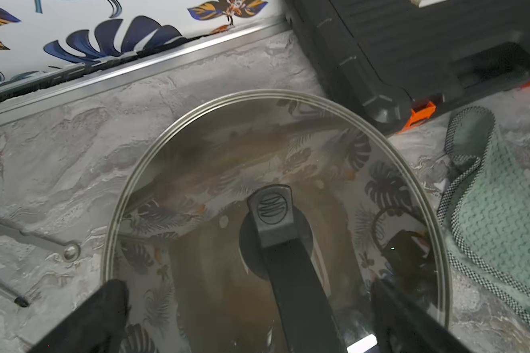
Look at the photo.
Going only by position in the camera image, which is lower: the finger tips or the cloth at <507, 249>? the finger tips
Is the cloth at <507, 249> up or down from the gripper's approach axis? down
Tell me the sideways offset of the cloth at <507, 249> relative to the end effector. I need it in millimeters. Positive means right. 306
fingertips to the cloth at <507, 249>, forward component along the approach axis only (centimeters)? 16.8
